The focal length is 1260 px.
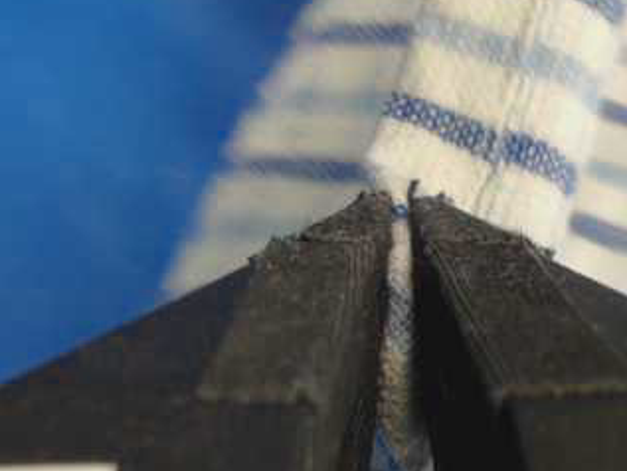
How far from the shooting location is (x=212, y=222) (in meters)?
0.240

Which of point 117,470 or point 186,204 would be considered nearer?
point 117,470

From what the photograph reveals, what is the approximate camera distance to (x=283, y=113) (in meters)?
0.243

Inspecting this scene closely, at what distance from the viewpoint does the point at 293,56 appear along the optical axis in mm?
250

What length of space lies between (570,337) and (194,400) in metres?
0.029

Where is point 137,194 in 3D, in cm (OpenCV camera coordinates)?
(-3.4, -0.8, 24.4)

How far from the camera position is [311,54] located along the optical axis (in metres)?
0.246

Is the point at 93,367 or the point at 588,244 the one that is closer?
the point at 93,367

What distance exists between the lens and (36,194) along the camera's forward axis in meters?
0.244

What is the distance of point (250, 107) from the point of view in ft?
0.815

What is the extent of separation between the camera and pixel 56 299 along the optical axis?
0.237m

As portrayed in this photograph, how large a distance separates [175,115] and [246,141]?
16 millimetres

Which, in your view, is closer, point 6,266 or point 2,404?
point 2,404

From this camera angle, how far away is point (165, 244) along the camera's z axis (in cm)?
24.0

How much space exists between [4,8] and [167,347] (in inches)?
7.18

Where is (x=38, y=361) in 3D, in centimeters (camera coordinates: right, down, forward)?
(-5.0, 2.3, 23.3)

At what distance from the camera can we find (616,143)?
241mm

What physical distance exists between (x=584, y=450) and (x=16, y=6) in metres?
0.208

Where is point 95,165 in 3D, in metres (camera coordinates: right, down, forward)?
(-0.042, -0.014, 0.246)
